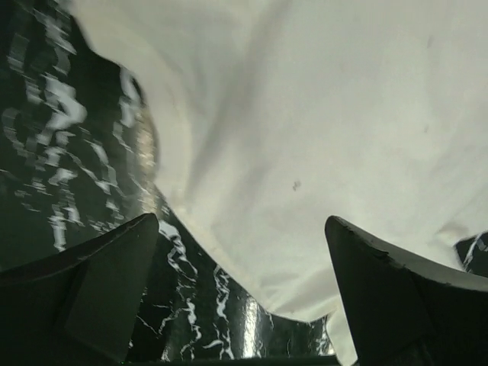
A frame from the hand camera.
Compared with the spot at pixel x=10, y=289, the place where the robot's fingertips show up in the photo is higher.
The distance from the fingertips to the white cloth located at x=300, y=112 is 15.8 cm.
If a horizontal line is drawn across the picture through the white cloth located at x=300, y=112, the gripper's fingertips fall below it.
